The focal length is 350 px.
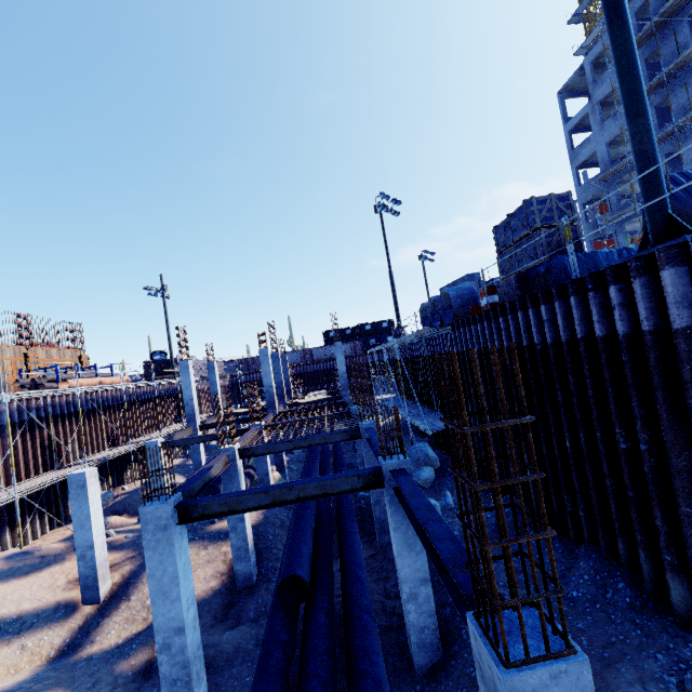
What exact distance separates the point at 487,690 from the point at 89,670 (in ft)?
38.3

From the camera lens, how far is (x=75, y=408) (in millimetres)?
19766

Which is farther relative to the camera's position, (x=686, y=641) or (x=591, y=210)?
(x=591, y=210)

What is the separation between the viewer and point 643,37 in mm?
26859

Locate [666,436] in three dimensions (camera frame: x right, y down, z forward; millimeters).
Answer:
(5212, 1468, 5625)

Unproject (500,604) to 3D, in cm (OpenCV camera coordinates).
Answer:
(105, 176, 235)

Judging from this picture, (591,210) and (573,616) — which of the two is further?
(591,210)

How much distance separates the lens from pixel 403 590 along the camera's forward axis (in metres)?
7.14

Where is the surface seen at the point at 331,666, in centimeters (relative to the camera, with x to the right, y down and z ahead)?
(-25, 560, 604)

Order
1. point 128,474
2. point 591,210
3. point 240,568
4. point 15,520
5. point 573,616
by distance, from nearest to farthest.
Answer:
point 573,616
point 240,568
point 15,520
point 128,474
point 591,210

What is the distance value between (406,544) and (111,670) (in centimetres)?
876

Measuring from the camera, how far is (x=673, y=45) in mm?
25828

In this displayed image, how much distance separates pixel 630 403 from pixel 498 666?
592cm

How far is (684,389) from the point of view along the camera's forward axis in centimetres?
527

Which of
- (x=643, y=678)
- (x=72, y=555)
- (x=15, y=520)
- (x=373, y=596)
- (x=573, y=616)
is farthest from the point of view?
(x=15, y=520)

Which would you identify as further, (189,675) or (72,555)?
(72,555)

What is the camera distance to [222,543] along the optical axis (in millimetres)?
13742

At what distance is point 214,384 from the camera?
26.7m

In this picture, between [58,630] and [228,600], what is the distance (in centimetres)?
501

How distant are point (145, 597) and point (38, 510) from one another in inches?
369

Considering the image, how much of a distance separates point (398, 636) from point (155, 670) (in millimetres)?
6610

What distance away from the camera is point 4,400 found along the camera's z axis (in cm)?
1375

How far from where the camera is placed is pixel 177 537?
7125mm
